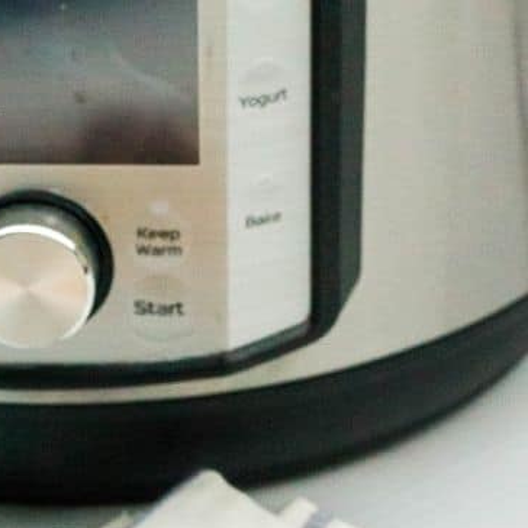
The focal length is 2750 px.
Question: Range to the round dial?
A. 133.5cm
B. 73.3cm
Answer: B

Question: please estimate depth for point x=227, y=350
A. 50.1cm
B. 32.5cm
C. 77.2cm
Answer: C

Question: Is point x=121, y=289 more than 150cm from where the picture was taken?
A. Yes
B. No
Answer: B

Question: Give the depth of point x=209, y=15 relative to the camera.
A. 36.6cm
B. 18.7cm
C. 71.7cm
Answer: C

